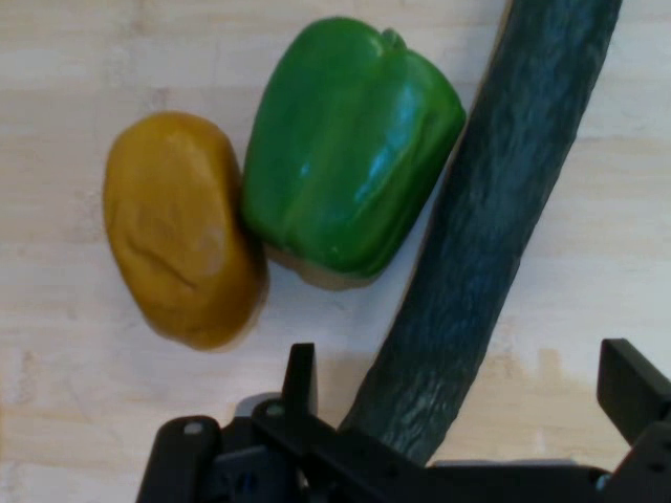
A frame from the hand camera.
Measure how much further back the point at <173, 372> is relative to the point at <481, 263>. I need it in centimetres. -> Something like 4.9 centimetres.
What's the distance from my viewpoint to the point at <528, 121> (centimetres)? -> Somewhere near 22.0 centimetres.
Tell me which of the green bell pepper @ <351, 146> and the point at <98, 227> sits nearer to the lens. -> The green bell pepper @ <351, 146> is closer to the camera.
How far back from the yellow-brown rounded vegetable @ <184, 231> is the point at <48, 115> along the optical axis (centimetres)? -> Roughly 8.1 centimetres.
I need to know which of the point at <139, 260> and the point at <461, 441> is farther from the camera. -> I think the point at <461, 441>.
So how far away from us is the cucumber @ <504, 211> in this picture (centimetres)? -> 22.1 centimetres, roughly.
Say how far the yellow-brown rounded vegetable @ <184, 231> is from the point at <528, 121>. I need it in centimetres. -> It comes to 12.3 centimetres.
